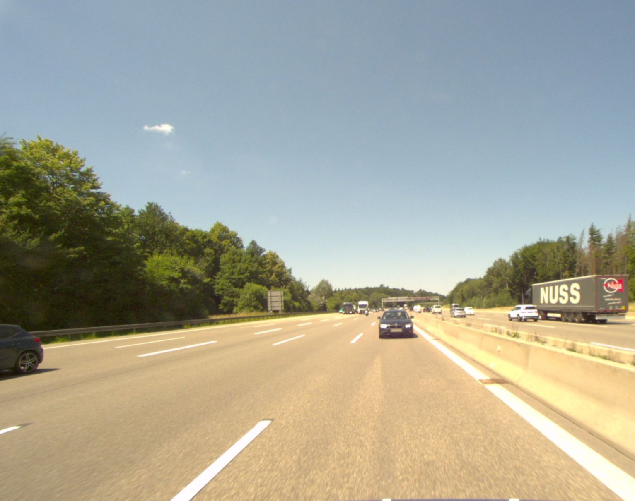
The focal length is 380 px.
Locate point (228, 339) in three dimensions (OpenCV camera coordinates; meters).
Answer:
(-4.94, 5.33, 22.80)

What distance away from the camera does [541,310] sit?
3024cm

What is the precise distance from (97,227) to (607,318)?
42771 millimetres

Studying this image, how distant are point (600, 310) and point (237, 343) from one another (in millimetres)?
26419

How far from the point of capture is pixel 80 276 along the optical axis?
34.6 meters

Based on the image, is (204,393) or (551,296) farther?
(551,296)

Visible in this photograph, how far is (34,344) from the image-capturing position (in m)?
11.9

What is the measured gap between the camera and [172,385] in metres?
9.14

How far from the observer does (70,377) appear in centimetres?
1132

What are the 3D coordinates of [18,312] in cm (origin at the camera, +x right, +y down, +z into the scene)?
(-1849, 429, 2771)

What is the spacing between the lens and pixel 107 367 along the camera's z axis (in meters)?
13.2

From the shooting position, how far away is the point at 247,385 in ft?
28.2

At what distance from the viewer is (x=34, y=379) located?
446 inches

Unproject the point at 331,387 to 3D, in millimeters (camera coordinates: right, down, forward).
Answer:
(353, 2914, 7719)

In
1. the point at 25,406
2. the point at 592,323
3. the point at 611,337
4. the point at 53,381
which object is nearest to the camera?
the point at 25,406

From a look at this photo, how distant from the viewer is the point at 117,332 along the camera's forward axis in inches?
1180

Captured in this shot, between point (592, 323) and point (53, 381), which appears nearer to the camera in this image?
point (53, 381)

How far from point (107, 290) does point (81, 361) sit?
23052mm

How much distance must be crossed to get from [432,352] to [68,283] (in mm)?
29065

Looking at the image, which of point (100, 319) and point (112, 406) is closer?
point (112, 406)

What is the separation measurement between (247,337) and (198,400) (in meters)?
16.6

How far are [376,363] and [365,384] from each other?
9.80 ft

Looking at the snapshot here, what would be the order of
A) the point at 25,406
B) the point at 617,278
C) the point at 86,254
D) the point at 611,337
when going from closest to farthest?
the point at 25,406
the point at 611,337
the point at 617,278
the point at 86,254
